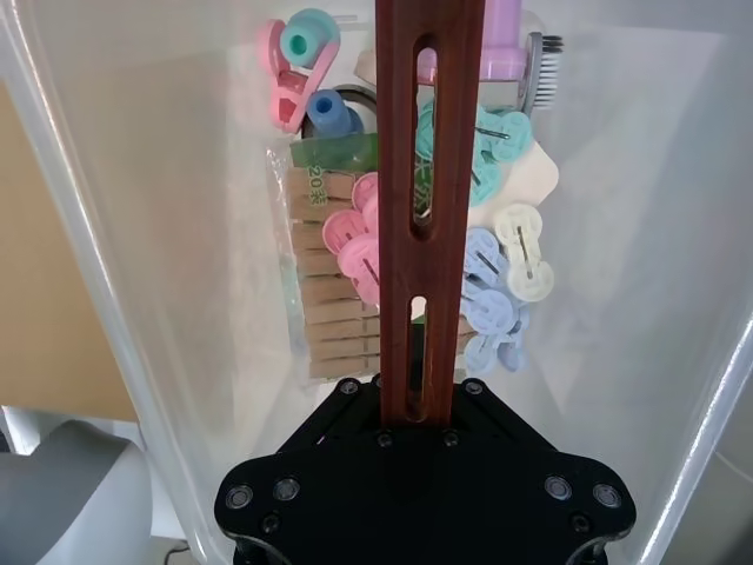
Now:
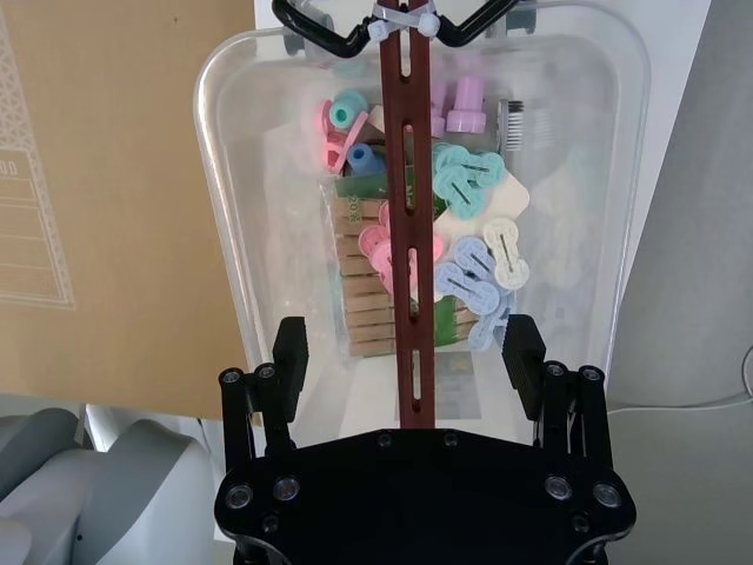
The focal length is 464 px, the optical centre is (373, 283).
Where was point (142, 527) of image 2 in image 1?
[70, 541]
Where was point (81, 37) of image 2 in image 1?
out of view
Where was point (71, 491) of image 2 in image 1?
out of view
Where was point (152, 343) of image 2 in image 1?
[85, 339]
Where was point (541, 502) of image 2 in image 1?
on the gripper
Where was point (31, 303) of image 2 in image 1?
out of view
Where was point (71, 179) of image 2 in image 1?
out of view
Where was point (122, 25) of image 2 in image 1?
out of view
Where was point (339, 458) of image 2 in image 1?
on the gripper
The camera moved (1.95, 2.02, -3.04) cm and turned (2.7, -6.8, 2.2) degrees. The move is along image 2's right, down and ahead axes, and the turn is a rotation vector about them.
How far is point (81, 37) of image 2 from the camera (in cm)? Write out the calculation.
Same point in image 1: out of view, so can't triangulate
Estimated depth ~ 37.9 cm
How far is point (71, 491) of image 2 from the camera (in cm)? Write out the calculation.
Same point in image 1: out of view, so can't triangulate
Estimated depth ~ 53.2 cm
